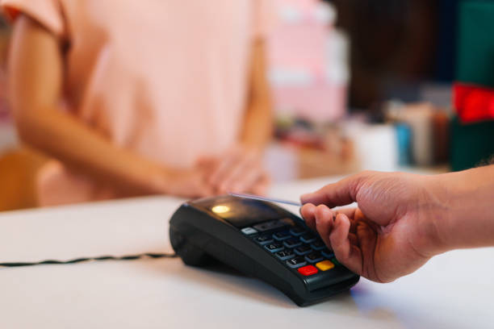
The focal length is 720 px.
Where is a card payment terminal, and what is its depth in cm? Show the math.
Pixel: (260, 246)
Endpoints: (174, 214), (355, 283)
Apparent span = √((355 - 174)² + (283 - 214)²) = 194 px
Physical span ≈ 15.6 cm
Distance from the camera = focal length × physical span / apparent span = 720 × 15.6 / 194 = 57.9 cm
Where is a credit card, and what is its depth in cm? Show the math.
Pixel: (265, 198)
Endpoints: (228, 193), (301, 204)
Apparent span = √((301 - 228)² + (204 - 193)²) = 74 px
Physical span ≈ 6.1 cm
Distance from the camera = focal length × physical span / apparent span = 720 × 6.1 / 74 = 59.4 cm
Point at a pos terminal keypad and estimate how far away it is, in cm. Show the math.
Pixel: (293, 246)
Endpoints: (244, 227), (341, 265)
Apparent span = √((341 - 244)² + (265 - 227)²) = 104 px
Physical span ≈ 8.3 cm
Distance from the camera = focal length × physical span / apparent span = 720 × 8.3 / 104 = 57.5 cm
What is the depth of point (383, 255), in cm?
54.8
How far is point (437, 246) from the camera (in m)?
0.525
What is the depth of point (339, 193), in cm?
59.2
